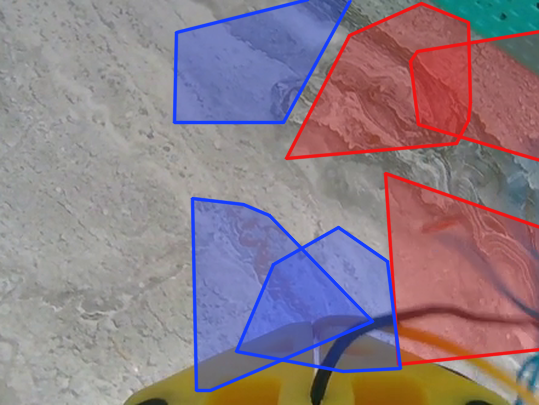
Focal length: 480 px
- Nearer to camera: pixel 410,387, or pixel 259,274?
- pixel 410,387
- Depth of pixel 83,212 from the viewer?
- 19 centimeters
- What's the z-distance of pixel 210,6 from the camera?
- 20 centimeters
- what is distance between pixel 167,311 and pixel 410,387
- 14 centimeters
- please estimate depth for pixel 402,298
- 22 centimeters
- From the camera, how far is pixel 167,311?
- 20 centimeters
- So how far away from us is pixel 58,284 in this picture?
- 19 centimeters
